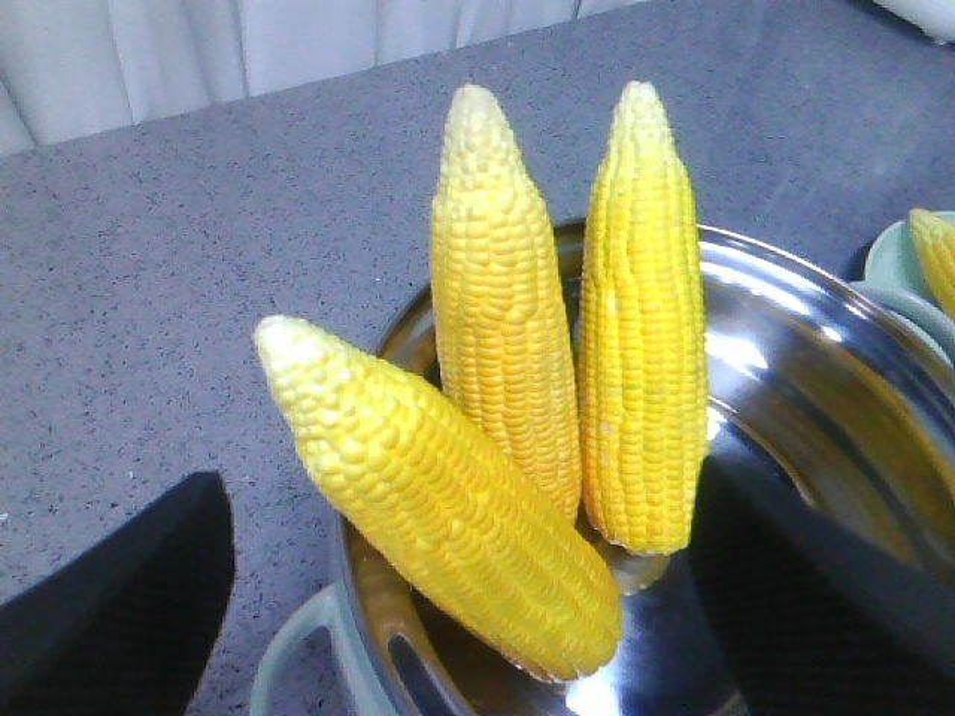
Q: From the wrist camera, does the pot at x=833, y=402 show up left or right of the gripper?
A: right
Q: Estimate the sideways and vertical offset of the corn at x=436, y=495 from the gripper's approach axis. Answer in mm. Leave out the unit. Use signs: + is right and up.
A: [-6, -42]
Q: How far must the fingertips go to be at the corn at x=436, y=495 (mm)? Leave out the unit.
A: 77
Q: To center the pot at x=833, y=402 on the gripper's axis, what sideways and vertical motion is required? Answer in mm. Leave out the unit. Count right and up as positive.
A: [157, -73]
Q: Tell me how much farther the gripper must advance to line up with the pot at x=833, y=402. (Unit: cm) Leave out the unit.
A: 17.3
